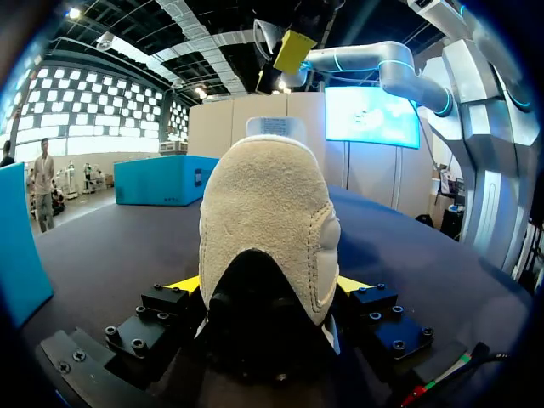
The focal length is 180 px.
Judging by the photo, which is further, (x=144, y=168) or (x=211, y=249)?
(x=144, y=168)

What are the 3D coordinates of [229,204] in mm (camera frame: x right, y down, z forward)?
(-19, -2, 81)

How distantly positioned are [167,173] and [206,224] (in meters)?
0.44

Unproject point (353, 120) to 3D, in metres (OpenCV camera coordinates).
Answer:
(0.867, -0.921, 1.577)

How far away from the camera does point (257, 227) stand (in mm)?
77

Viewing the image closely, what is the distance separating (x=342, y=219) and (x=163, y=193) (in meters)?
0.47

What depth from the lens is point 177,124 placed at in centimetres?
620.0

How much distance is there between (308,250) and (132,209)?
521 mm

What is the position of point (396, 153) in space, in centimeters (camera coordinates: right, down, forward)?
(178.8, -77.8, 200.4)

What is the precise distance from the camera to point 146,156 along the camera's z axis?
5.20 m

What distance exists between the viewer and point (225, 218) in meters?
0.08

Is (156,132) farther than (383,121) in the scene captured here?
Yes

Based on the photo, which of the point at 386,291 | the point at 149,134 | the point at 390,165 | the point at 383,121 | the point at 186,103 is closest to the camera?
the point at 386,291

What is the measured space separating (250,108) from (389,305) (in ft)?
8.50

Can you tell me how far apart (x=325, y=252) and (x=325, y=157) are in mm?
2281

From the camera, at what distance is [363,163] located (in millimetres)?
2099

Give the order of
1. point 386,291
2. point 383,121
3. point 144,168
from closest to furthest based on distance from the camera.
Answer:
1. point 386,291
2. point 144,168
3. point 383,121

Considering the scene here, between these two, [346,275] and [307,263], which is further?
[346,275]

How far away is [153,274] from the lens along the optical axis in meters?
0.16

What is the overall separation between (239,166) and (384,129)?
192.5 cm

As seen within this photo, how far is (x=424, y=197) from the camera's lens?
2.07 m

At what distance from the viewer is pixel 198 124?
2.43m

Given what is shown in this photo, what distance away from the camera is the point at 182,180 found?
44.0cm
